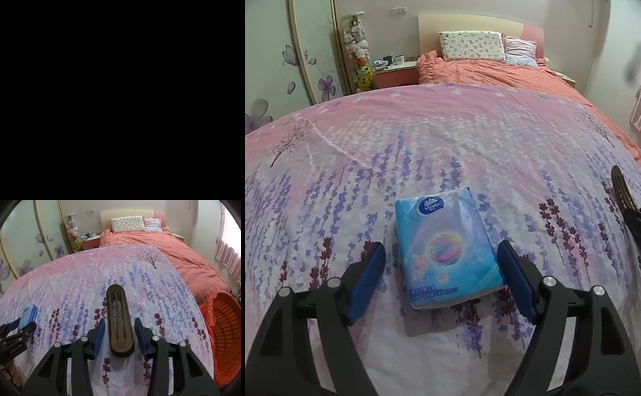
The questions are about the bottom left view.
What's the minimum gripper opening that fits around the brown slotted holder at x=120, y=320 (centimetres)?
3.1
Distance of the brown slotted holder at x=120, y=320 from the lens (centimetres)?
12.0
